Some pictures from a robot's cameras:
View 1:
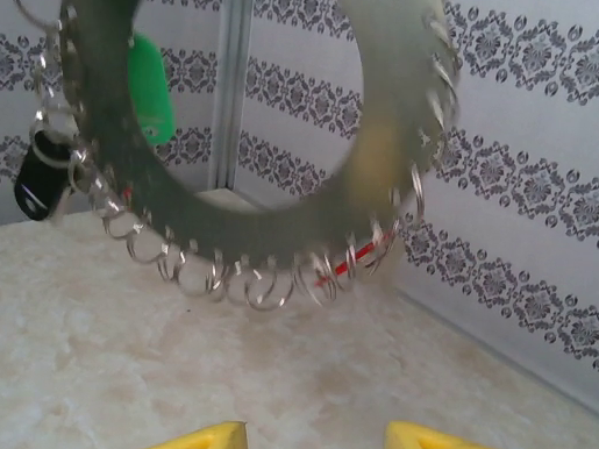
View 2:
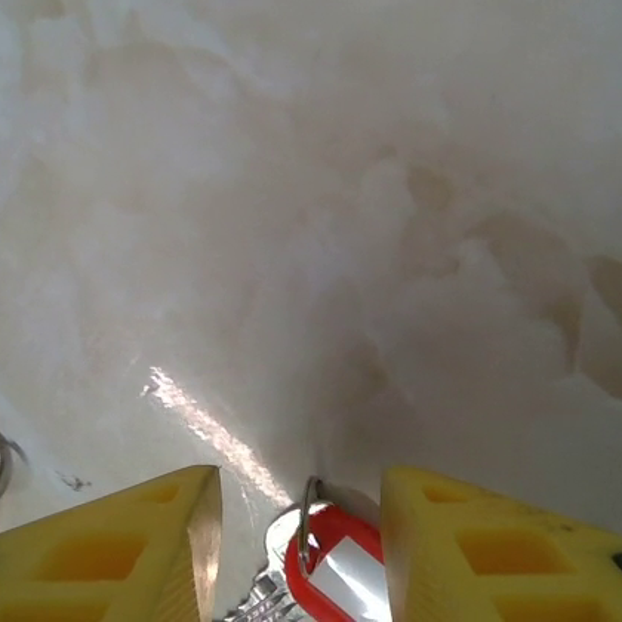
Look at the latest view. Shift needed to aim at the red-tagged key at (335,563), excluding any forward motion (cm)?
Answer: right: 0.7, down: 3.0
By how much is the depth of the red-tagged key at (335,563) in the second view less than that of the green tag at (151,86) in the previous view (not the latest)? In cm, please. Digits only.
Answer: 6.0
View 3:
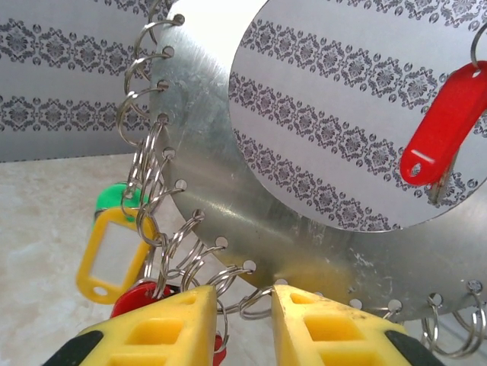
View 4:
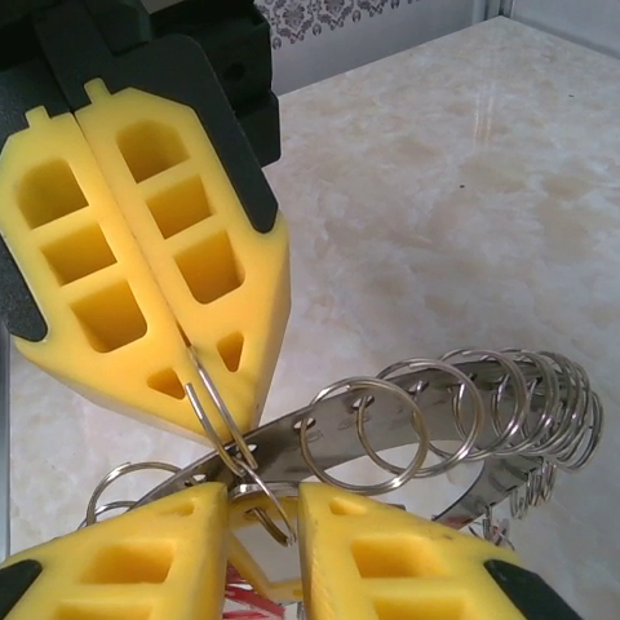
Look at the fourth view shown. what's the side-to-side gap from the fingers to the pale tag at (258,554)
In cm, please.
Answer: left: 0.1
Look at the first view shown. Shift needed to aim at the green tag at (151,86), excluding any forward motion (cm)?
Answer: left: 6.3, up: 6.0
